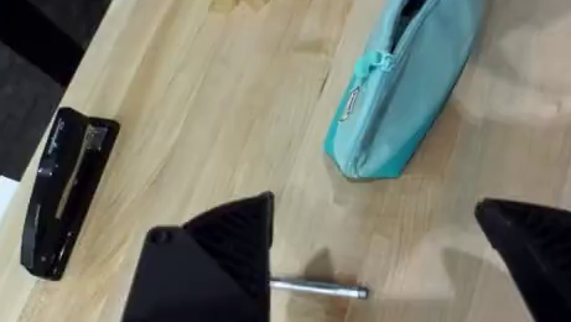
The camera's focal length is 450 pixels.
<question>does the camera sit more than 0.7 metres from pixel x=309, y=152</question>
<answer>no</answer>
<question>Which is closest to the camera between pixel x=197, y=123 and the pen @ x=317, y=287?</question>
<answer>The pen @ x=317, y=287, it seems.</answer>
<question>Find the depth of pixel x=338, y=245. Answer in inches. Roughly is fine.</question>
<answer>16 inches, roughly.</answer>
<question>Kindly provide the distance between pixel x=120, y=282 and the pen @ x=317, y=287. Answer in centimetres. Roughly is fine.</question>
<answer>It's about 20 centimetres.</answer>
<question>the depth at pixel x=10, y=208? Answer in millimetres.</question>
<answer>That's 519 millimetres.</answer>
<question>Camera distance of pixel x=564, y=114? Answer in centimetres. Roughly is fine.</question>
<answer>40 centimetres or so.</answer>
